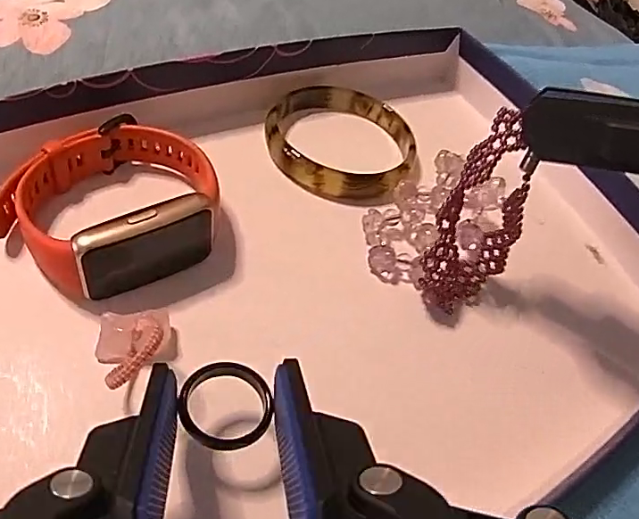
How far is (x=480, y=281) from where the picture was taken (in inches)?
7.12

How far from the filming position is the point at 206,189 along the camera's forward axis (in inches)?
6.61

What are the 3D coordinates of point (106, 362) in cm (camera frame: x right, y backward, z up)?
(-5.8, -14.3, -2.9)

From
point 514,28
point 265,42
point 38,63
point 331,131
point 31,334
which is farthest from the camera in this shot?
point 514,28

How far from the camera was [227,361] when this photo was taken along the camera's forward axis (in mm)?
145

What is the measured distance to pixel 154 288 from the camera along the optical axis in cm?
16.2

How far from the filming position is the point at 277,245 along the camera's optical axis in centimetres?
18.3

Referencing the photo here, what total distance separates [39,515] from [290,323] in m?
0.106

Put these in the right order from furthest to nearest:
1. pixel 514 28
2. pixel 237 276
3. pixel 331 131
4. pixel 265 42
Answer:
pixel 514 28, pixel 265 42, pixel 331 131, pixel 237 276

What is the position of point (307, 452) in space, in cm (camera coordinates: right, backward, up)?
(-0.1, -9.1, -3.3)

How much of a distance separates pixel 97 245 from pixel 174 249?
0.025 metres

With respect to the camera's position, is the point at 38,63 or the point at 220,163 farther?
the point at 38,63

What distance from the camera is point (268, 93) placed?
0.722 feet

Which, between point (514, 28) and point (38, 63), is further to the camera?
point (514, 28)

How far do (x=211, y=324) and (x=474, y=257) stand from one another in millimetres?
86

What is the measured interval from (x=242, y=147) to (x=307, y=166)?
30 mm

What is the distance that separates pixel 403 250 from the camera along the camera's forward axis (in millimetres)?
194

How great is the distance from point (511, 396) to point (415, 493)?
0.320 ft

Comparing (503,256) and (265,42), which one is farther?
(265,42)

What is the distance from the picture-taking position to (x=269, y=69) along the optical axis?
214 mm

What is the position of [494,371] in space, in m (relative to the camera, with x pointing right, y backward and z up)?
(0.058, -0.170, -0.036)

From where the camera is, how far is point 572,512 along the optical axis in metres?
0.144

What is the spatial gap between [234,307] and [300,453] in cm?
8.0
